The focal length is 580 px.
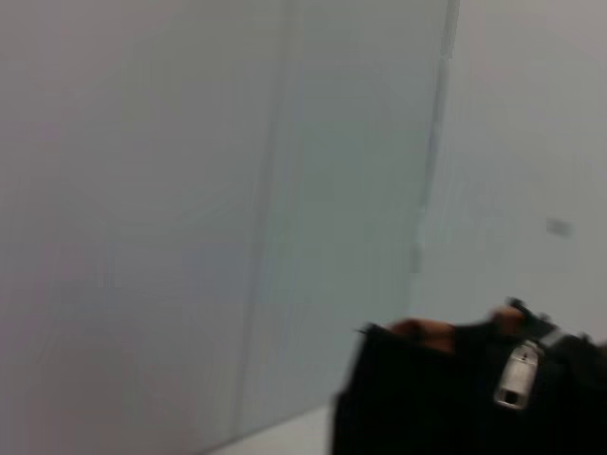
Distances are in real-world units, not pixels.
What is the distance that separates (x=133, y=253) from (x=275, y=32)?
27.4 centimetres

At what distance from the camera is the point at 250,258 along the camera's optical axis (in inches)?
23.56

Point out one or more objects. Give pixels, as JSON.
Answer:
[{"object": "bag", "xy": [417, 399]}, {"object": "zipper", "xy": [517, 374]}]

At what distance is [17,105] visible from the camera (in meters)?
0.392

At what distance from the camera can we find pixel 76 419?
1.500ft

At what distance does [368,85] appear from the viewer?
74.6 cm

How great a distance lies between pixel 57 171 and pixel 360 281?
460 millimetres

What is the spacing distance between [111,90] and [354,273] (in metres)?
0.421

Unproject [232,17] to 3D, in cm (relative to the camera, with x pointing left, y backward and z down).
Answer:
(6.0, -54.3, -19.9)

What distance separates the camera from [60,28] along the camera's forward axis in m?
0.410

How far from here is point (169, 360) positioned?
52.6 centimetres

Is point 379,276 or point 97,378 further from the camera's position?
point 379,276

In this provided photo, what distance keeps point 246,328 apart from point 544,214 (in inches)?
18.64

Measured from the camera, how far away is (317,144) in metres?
0.671

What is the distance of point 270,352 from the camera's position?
642 millimetres

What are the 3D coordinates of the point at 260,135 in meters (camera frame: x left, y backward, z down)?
(0.038, -0.592, -0.097)

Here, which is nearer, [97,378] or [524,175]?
[97,378]

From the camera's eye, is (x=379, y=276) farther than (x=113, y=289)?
Yes
